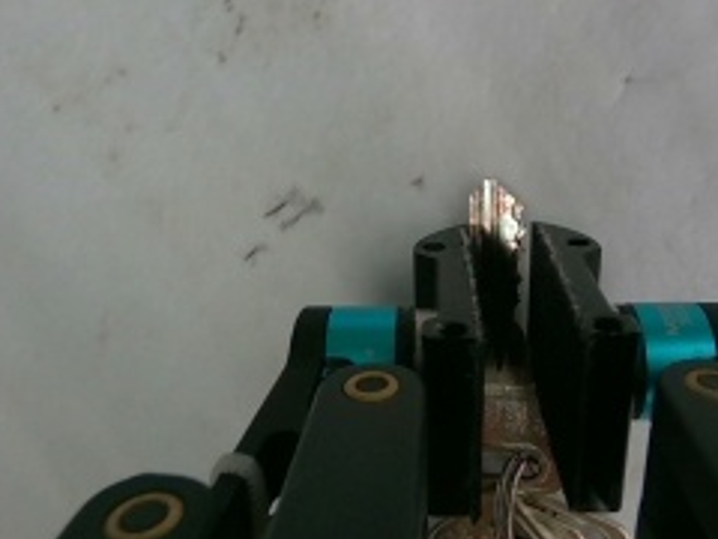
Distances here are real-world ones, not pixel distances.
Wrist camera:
pixel (240, 205) / pixel (85, 223) distance - 1.0 inches.
the key at (498, 217) ↔ pixel (695, 241) distance - 1.4 inches.
pixel (34, 229) ↔ pixel (261, 175) distance - 1.5 inches.
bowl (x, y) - Not found.
